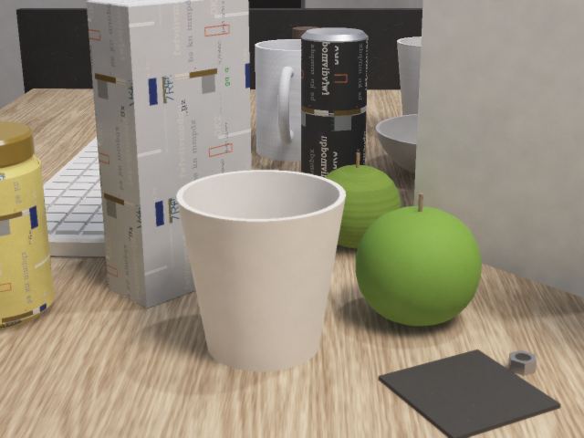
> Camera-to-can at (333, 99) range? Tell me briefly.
Depth: 69 cm.
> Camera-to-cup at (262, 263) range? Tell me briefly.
Depth: 43 cm.
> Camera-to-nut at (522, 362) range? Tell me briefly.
Depth: 45 cm.
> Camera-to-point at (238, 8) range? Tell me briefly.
Depth: 52 cm.
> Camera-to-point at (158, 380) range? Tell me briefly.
Depth: 45 cm.
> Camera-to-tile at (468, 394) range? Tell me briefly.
Depth: 43 cm.
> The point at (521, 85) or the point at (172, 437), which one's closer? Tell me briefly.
The point at (172, 437).
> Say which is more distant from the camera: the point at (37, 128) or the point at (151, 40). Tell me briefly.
I'd go with the point at (37, 128).
